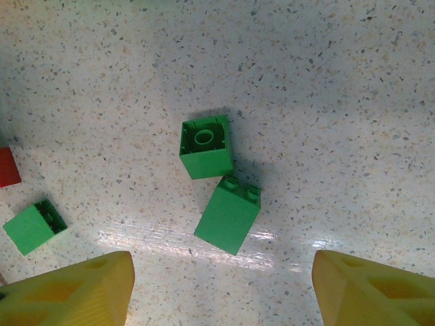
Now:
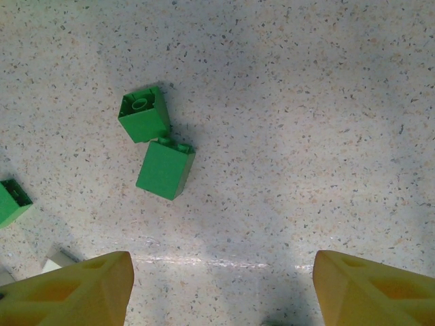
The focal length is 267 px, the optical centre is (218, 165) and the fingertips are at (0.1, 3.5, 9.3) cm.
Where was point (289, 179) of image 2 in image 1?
[367, 235]
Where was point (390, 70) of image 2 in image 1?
out of view
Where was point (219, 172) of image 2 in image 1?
[285, 219]
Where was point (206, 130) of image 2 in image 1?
[276, 169]
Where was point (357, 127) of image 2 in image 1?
out of view
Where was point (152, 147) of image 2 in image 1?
[218, 193]
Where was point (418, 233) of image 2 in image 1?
out of view
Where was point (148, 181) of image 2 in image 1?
[209, 232]
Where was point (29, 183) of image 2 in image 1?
[64, 205]
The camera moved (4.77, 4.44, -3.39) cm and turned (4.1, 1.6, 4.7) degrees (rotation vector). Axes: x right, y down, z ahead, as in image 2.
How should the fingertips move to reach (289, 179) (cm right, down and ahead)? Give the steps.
In image 1: (367, 235)
Lens distortion: small
With the camera's turn undone = (367, 235) rotated by (-4.1, -1.6, -4.7) degrees = (366, 242)
Shift in x = 366 - 289 = 77 px
Pixels from centre = 366 - 218 = 148 px
Depth = (focal length * move right - pixels from centre * move ahead) / shift = (267 * 4.77 - 148 * (-3.39)) / 77 = (1273.59 - (-501.72)) / 77 = 1775.31 / 77 = 23.1 cm
Right of the camera = (x - centre x) * depth / focal length = (289 - 218) * 23.1 / 267 = 6.1 cm
Down from the camera = (y - centre y) * depth / focal length = (179 - 165) * 23.1 / 267 = 1.2 cm
Offset = (right, down, depth) - fingertips = (6.1, 1.2, 23.1) - (0.1, 3.5, 9.3) = (6.0, -2.3, 13.8) cm
Would closing now pinch that exact spot? no
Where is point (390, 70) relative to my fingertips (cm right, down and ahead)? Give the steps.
In image 1: out of view, so can't triangulate
Depth ~ 20.8 cm
Right of the camera ~ 13.6 cm
Down from the camera ~ -7.5 cm
Offset = (right, down, depth) - fingertips = (13.6, -7.5, 20.8) - (0.1, 3.5, 9.3) = (13.5, -11.0, 11.5) cm
Would closing now pinch that exact spot? no
